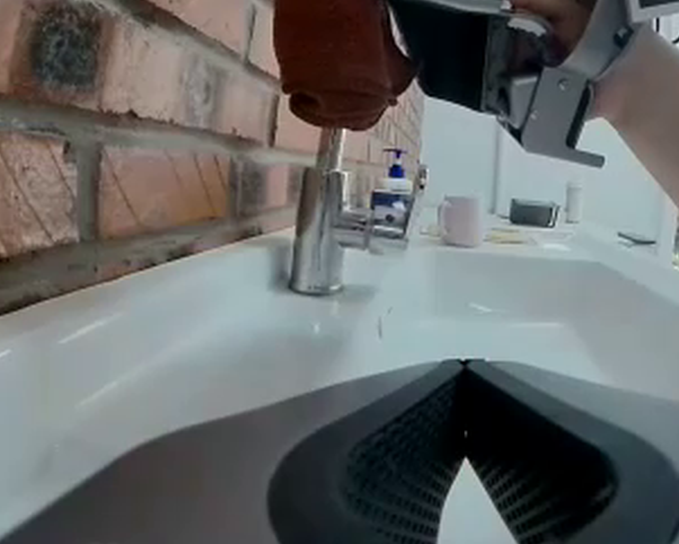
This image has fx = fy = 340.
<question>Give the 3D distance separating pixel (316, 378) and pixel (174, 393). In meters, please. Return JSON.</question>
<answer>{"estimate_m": 0.072}</answer>
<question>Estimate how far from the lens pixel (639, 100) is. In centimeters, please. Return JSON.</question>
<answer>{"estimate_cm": 13.0}</answer>
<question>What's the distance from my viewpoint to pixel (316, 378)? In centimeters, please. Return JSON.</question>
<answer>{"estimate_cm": 19.7}</answer>
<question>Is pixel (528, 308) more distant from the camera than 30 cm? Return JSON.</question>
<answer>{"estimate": true}</answer>
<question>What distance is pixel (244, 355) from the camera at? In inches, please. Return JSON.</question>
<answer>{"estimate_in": 8.2}</answer>
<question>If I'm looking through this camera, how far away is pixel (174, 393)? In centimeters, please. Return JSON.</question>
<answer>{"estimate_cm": 16.8}</answer>
